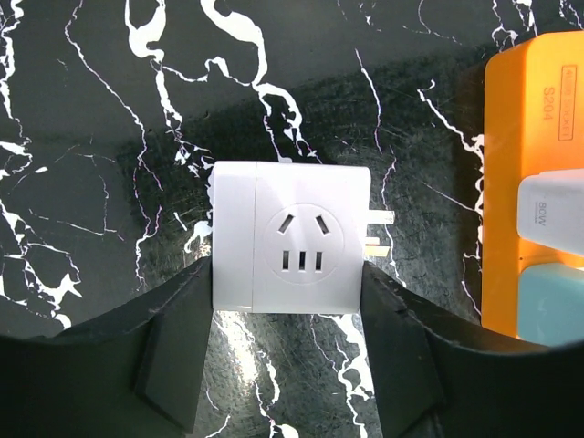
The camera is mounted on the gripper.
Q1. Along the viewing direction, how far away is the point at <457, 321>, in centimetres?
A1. The camera is 8.5 cm from the point at <457, 321>.

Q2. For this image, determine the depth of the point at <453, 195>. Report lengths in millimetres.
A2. 197 mm.

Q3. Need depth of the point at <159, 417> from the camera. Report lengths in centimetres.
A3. It's roughly 8.4 cm from the lens.

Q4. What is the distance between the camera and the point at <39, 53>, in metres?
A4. Its depth is about 0.171 m.

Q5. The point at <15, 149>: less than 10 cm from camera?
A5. No

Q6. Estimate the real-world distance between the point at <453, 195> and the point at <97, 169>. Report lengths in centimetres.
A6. About 19.1 cm.

